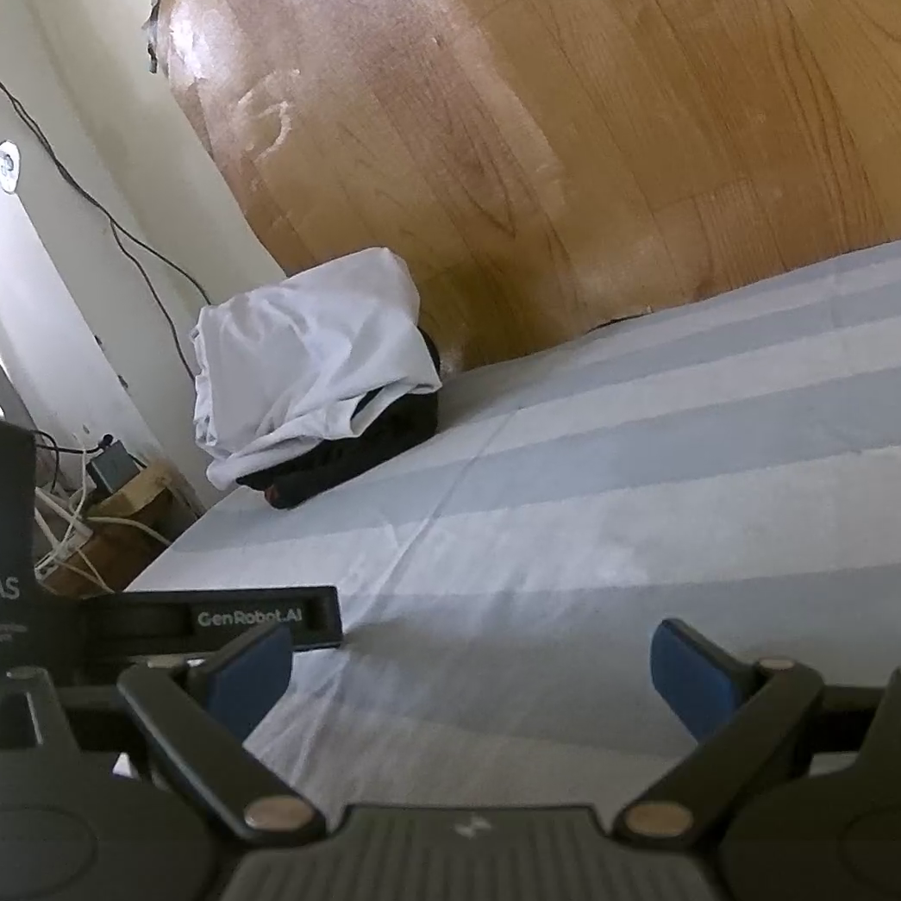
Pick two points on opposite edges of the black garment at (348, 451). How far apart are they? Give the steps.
Real size ≈ 15.6 cm
Edge pixels: (264, 494), (437, 407)
Size in the image = √((437 − 264)² + (494 − 407)²) = 194 px
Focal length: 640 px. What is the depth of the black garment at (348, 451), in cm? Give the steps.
Depth = focal length × real size / size in the image = 640 × 15.6 / 194 = 51.5 cm
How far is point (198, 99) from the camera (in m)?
0.593
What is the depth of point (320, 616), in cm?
20.0
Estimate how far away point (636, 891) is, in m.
0.046
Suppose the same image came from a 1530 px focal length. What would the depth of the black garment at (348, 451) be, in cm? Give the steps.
Depth = focal length × real size / size in the image = 1530 × 15.6 / 194 = 123.0 cm
